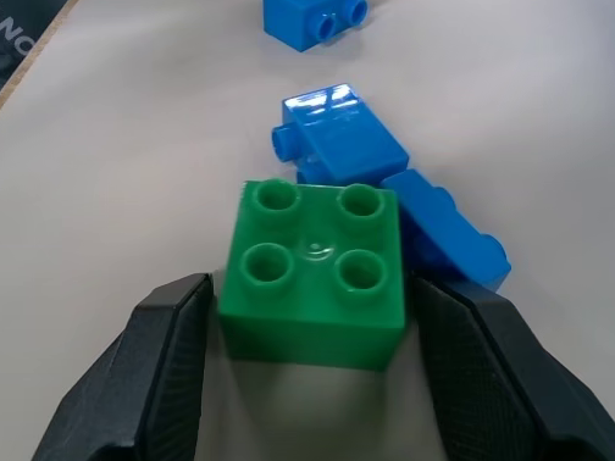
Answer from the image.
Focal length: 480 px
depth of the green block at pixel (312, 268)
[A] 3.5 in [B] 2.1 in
[A] 3.5 in
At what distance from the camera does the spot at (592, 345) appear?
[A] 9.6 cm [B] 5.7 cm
[A] 9.6 cm
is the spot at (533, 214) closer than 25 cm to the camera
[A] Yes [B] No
[A] Yes
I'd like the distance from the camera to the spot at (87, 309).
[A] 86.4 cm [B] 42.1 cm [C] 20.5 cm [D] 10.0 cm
[D] 10.0 cm
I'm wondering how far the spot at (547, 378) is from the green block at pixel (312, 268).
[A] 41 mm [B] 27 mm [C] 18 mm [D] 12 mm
[A] 41 mm
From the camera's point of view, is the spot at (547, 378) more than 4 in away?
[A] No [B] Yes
[A] No
